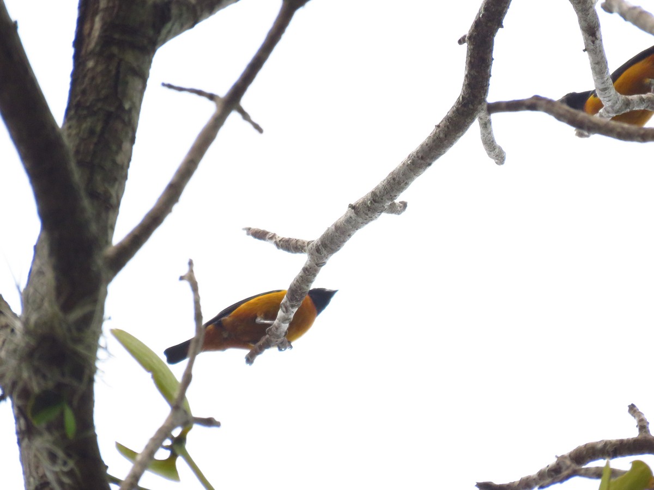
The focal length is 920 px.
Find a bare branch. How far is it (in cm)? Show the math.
Position in the image: (216, 100)
Opposite edges: (161, 84), (262, 128)
Size in the image = √((262 - 161)² + (128 - 84)²) = 110 px
Physical size ≈ 6.3 cm
Distance from the camera = focal length × physical size / size in the image = 920 × 6.3 / 110 = 52.7 cm
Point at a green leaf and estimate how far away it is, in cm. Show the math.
Position in the image: (151, 366)
Opposite edges: (117, 329), (190, 414)
Size in the image = √((190 - 117)² + (414 - 329)²) = 112 px
Physical size ≈ 6.7 cm
Distance from the camera = focal length × physical size / size in the image = 920 × 6.7 / 112 = 55.0 cm
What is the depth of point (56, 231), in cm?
46.9
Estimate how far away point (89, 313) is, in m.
0.48
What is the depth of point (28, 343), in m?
0.48
